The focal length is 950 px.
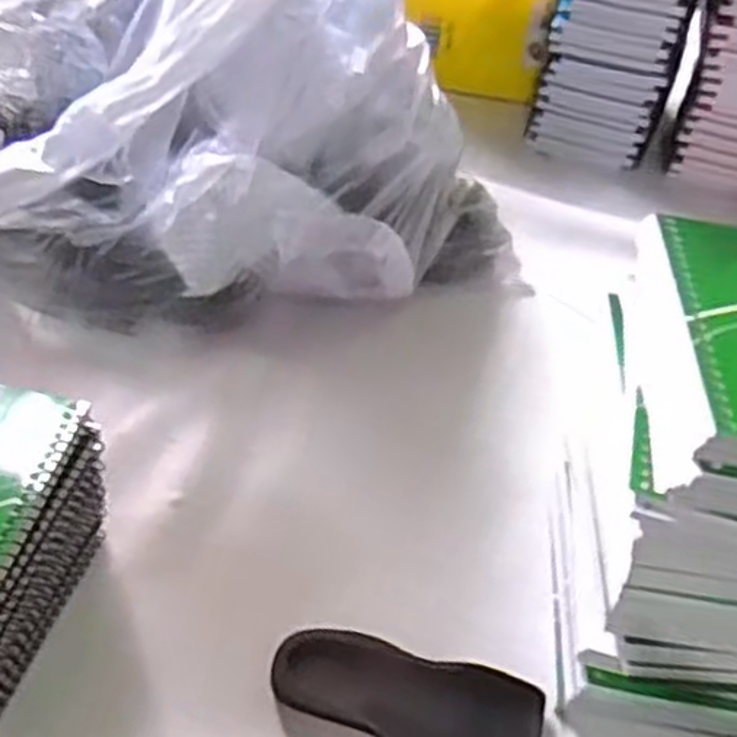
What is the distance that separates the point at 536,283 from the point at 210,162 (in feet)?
0.815

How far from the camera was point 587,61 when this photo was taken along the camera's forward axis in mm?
773

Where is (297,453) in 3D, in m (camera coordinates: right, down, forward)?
(-0.041, 0.049, 0.540)

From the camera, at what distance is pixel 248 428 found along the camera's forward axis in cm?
55.1

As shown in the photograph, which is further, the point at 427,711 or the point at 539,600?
the point at 539,600

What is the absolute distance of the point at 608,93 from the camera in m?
0.781

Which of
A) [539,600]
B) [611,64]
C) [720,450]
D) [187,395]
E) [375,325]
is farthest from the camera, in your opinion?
[611,64]

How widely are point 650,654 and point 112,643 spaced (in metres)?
0.237

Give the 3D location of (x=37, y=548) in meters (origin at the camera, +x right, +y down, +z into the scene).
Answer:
(-0.140, 0.076, 0.384)

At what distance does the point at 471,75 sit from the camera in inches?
33.00

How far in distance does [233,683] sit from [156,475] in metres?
0.132

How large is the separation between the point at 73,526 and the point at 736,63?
1.935 feet

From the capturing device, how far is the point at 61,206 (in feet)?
1.853

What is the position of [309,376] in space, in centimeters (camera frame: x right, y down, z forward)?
(-3.7, 0.5, 58.4)

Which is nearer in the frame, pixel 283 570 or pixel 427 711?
pixel 427 711

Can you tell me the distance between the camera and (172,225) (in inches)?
22.13

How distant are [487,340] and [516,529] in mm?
153

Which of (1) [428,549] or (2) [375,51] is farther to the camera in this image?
(2) [375,51]

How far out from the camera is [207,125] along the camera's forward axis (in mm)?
579

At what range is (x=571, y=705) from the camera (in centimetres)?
44.4

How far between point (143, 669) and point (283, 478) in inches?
5.43

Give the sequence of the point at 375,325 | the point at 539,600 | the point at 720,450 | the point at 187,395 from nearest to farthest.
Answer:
the point at 720,450 < the point at 539,600 < the point at 187,395 < the point at 375,325

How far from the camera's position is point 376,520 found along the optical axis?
515mm
